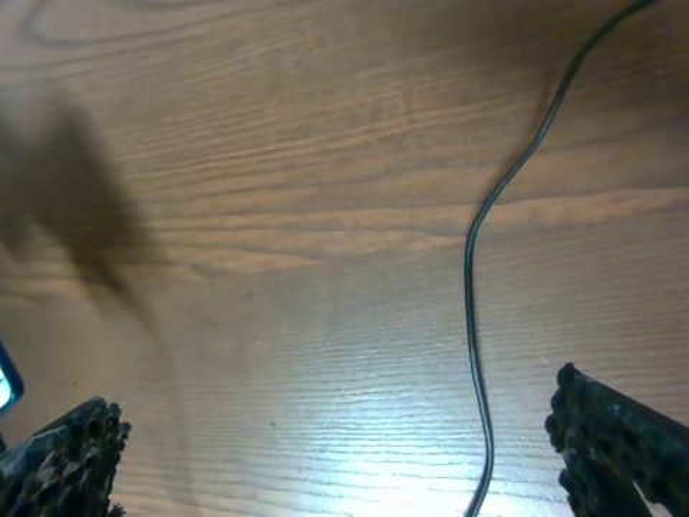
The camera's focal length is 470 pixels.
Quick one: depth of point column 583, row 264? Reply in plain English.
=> Seen from the camera, point column 583, row 264 lies at a depth of 28.6 cm.
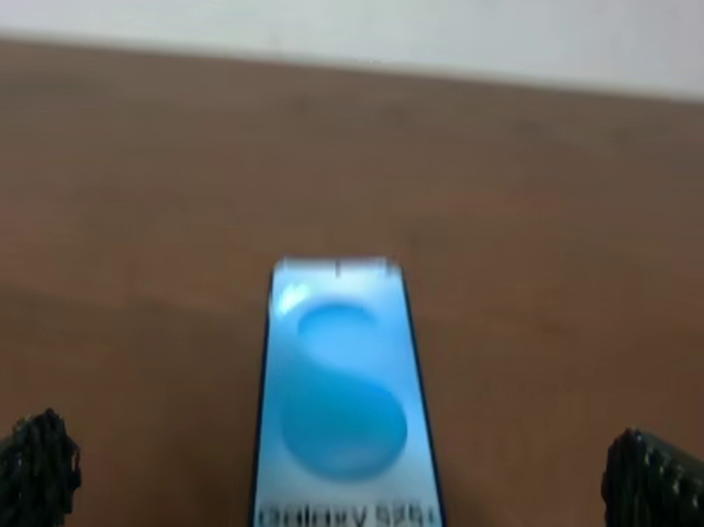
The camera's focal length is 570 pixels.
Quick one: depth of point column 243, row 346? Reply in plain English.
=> Seen from the camera, point column 243, row 346 lies at a depth of 28.2 cm.
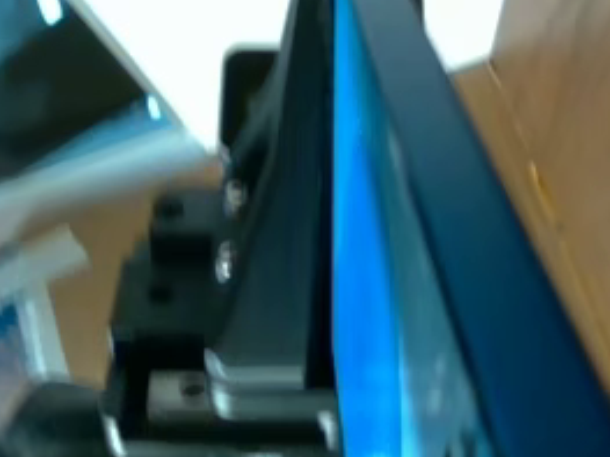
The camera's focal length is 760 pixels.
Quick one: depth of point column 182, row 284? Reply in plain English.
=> Seen from the camera, point column 182, row 284 lies at a depth of 18.0 cm.
